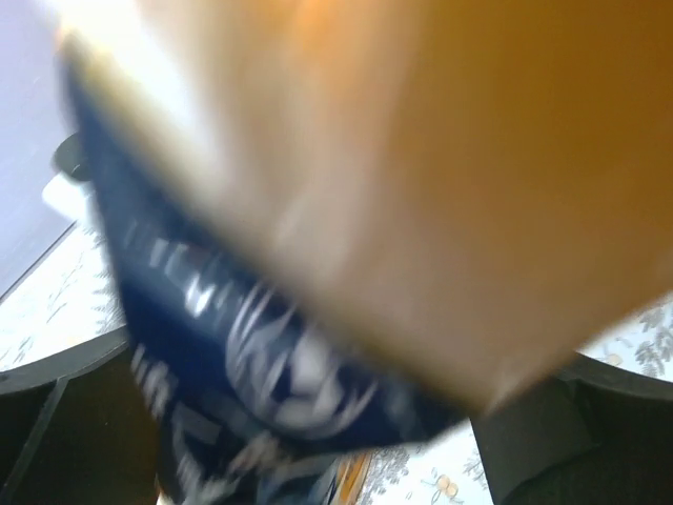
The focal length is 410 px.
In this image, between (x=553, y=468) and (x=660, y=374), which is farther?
(x=660, y=374)

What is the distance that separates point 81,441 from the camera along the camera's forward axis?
7.9 cm

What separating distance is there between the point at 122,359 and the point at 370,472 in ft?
0.944

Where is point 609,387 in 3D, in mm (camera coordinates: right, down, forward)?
(46, 22, 67)

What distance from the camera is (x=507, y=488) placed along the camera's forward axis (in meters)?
0.105

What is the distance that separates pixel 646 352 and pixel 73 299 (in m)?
0.546

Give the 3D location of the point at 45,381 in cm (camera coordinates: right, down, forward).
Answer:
(-5.0, 2.2, 7.2)

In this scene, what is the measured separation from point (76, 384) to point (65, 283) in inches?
17.64

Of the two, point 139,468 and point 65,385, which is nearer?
point 65,385

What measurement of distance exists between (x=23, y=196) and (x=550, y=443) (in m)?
0.541

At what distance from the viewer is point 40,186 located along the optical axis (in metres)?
0.461

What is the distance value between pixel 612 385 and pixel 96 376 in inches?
3.81

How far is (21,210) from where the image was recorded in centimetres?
45.6

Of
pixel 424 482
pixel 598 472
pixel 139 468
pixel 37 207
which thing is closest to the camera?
pixel 598 472

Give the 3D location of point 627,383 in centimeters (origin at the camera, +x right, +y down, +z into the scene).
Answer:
(5.2, 2.2, 7.0)

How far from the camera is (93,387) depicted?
0.271 feet

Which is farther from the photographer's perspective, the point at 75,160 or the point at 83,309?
the point at 83,309

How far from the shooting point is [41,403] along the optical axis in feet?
0.231

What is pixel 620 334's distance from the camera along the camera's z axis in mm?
337

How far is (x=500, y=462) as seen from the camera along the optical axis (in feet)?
0.352

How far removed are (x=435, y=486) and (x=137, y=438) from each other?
28.3cm

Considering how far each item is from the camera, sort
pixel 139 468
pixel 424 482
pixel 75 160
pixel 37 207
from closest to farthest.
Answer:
pixel 139 468
pixel 75 160
pixel 424 482
pixel 37 207

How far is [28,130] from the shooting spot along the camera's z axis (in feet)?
1.396
